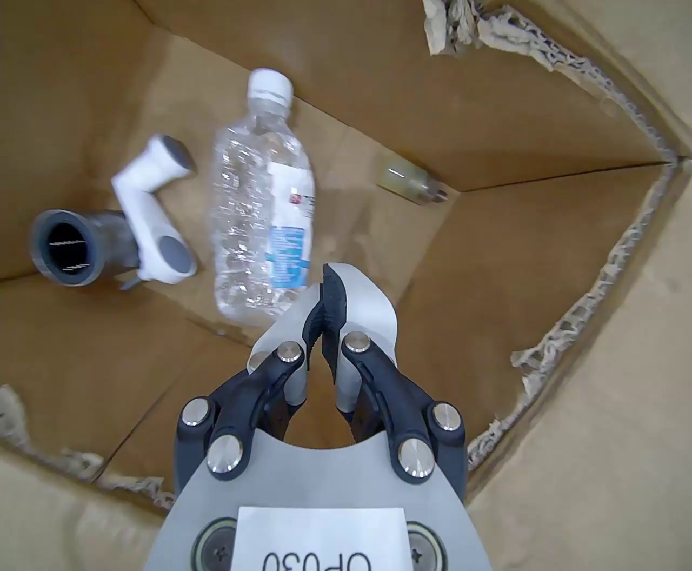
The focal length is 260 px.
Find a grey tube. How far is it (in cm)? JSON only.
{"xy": [66, 248], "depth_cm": 17.1}
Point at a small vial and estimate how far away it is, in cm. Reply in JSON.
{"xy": [411, 180], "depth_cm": 20.3}
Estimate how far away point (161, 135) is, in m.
0.192
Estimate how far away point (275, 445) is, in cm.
6.2
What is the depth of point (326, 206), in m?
0.229
